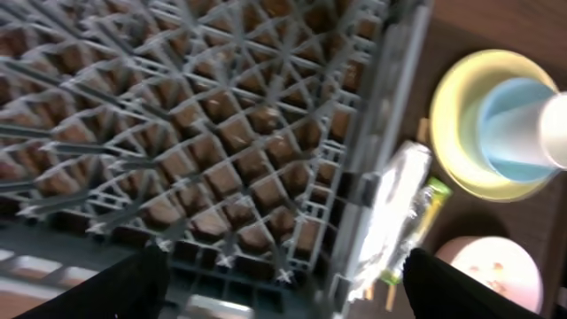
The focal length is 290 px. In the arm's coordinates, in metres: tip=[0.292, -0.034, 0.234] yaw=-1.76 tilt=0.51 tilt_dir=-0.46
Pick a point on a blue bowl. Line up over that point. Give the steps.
Blue bowl: pixel (520, 91)
Going straight down, the gripper lands at: (253, 195)
Gap right in the image ≈ 0.301 m
Gap up in the image ≈ 0.124 m
Image right, in the arm's axes = (cos(yaw), sin(yaw)) = (cos(-1.76), sin(-1.76)) = (-0.188, -0.982)
Image up, in the arm's axes = (-sin(yaw), cos(yaw)) = (0.982, -0.188)
Move = gap right × image right + gap up × image up = 0.301 × (-0.188, -0.982) + 0.124 × (0.982, -0.188) = (0.065, -0.319) m
Goal = tip + move = (0.292, -0.034) + (0.065, -0.319) = (0.357, -0.353) m
Length of the move = √(0.065² + (-0.319)²) = 0.326 m
Lined up already (within 0.02 m)? 0.326 ≥ 0.02, so no
